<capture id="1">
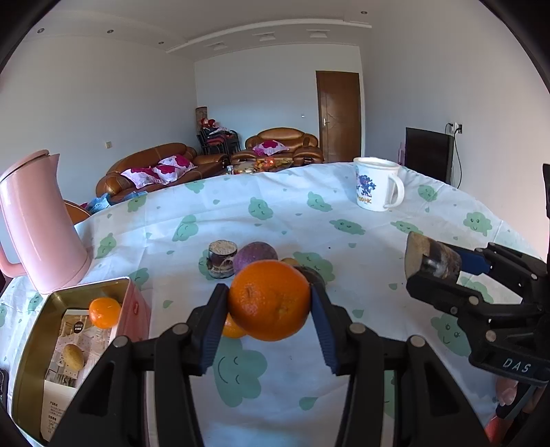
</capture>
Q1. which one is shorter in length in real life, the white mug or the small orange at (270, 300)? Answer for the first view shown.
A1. the small orange

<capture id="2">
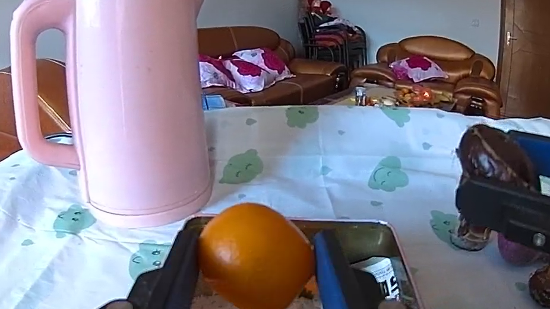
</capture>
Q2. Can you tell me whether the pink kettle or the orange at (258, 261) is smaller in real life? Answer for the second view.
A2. the orange

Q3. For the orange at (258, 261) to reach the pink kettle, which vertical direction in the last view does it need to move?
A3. up

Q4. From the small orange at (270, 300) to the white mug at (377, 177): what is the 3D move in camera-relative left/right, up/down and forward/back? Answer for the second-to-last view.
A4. 20.1 centimeters right, 13.9 centimeters up, 24.6 centimeters forward

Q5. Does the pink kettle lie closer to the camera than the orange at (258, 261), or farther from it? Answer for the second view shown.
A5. farther

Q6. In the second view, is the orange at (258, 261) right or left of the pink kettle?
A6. right

